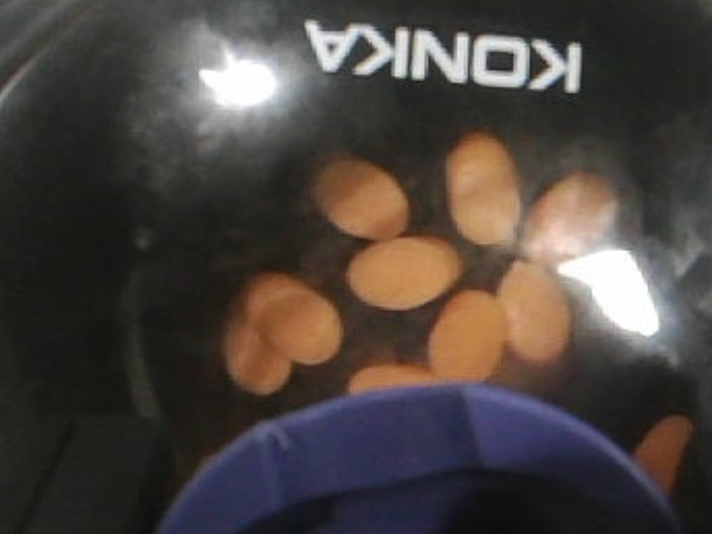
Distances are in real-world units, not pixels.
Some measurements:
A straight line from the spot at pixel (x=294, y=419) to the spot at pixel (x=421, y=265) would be 13.4 cm long.
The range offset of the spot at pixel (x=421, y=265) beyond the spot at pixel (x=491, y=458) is 13.4 cm.
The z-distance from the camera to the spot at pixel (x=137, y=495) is 9.7 cm.
